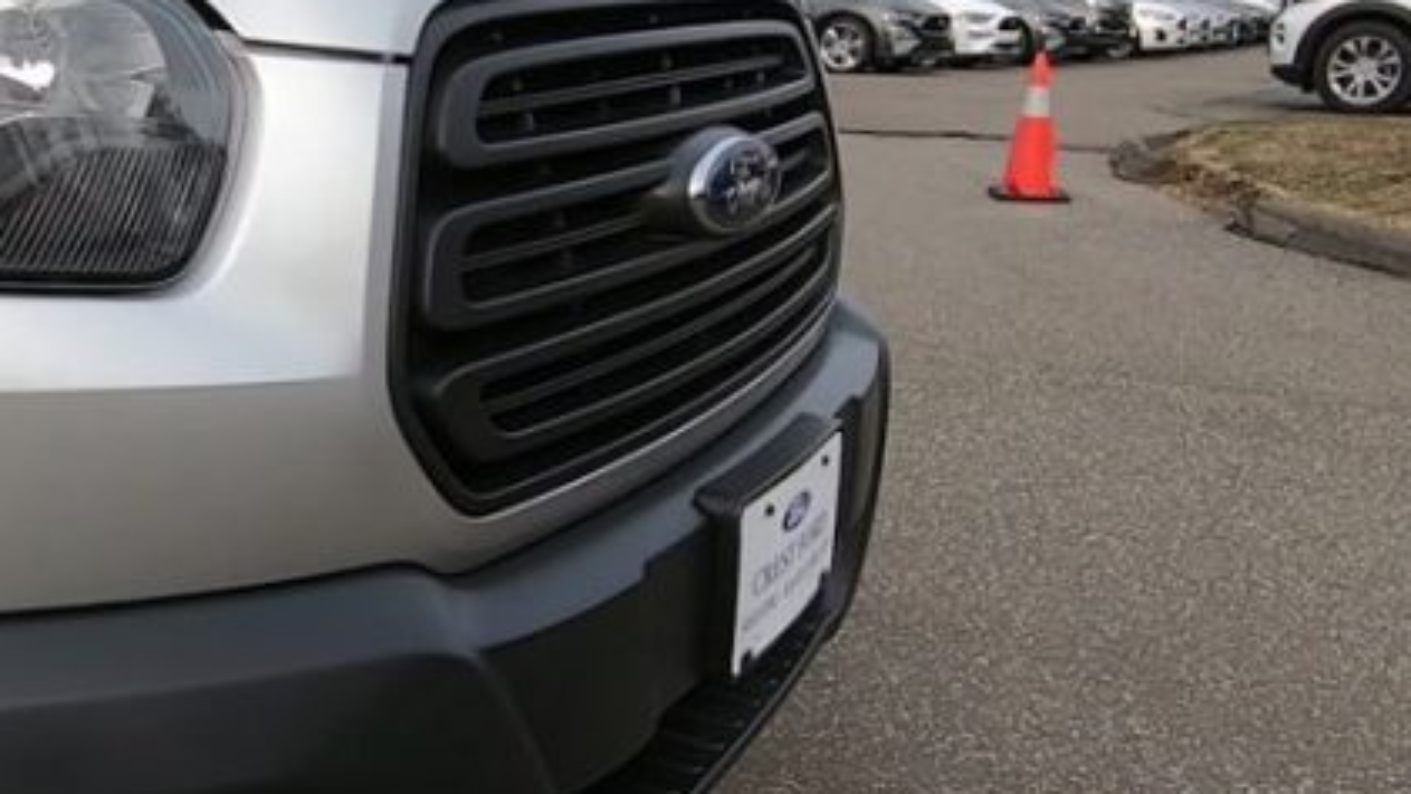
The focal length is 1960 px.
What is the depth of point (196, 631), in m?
1.20
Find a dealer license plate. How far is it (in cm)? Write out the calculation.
Location: (785, 551)
Opposite edges: (735, 671), (836, 433)
Span in pixels = sqrt((836 - 735)^2 + (671 - 433)^2) = 259 px
True span: about 22.8 cm
Depth = focal length * true span / span in pixels = 1960 * 22.8 / 259 = 172.5 cm
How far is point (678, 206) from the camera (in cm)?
153.9
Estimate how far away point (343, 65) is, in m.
1.27
